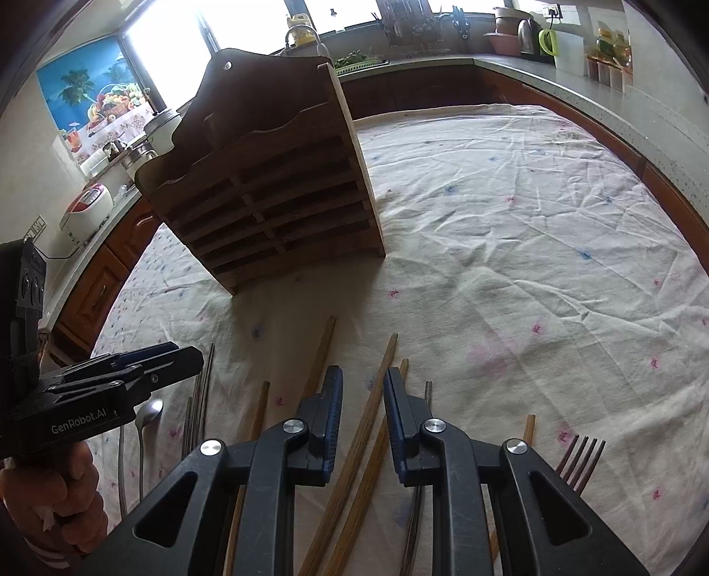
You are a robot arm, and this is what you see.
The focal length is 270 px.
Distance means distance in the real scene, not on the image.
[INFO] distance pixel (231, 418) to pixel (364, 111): 119.9 cm
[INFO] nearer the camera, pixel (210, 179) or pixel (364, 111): pixel (210, 179)
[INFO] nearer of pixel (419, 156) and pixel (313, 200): pixel (313, 200)
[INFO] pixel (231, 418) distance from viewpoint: 15.2 cm
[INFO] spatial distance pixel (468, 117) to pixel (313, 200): 34.9 cm
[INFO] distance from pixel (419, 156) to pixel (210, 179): 23.6 cm
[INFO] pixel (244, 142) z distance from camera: 12.2 cm
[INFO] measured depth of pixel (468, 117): 33.1 cm
